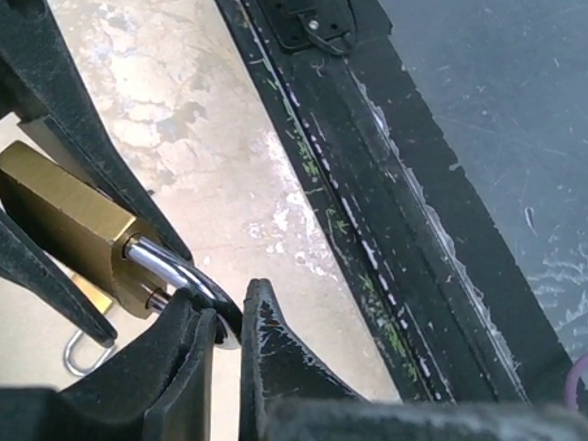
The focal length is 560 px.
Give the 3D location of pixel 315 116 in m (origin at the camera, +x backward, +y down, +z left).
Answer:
(-0.500, -0.093, -0.018)

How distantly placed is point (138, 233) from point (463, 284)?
0.377 meters

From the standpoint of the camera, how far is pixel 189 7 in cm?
53.0

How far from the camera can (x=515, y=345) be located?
445mm

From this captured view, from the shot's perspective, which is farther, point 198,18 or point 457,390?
point 198,18

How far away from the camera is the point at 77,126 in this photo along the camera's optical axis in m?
0.127

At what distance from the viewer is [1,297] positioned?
1.361ft

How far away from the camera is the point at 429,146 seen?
1.636 feet

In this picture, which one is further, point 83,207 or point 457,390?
point 457,390

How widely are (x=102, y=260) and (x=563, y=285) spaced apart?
433 millimetres

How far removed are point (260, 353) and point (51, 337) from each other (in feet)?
1.210

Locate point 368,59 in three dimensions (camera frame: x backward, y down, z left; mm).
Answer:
(-524, -151, -69)

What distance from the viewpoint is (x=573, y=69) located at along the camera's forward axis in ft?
1.798

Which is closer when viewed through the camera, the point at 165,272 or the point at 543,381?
the point at 165,272

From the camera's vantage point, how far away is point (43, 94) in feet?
0.399

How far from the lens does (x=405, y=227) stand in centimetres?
47.3

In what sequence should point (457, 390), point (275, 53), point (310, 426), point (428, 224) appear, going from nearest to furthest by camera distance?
1. point (310, 426)
2. point (457, 390)
3. point (428, 224)
4. point (275, 53)

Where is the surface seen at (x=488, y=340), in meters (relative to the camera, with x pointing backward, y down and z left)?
(-0.448, 0.093, -0.150)

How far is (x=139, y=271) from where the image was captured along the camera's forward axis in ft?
0.431

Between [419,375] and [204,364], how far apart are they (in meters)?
0.375

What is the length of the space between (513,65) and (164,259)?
0.504 m

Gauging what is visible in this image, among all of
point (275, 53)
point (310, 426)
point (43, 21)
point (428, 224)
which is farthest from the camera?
point (275, 53)

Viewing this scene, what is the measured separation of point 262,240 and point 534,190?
0.241 meters
